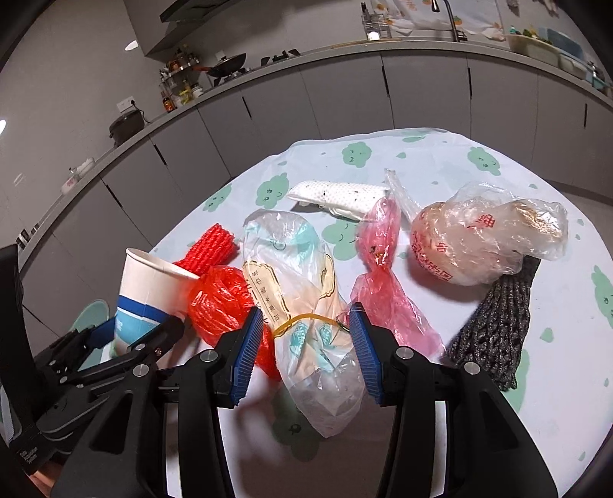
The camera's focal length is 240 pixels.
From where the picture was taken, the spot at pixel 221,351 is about 3.1 inches away.
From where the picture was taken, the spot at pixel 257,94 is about 45.2 inches away.
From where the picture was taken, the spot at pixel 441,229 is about 5.1 inches away.
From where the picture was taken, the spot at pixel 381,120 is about 41.3 inches away.
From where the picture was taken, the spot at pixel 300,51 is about 49.5 inches away.
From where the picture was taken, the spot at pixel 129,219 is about 41.2 inches away.
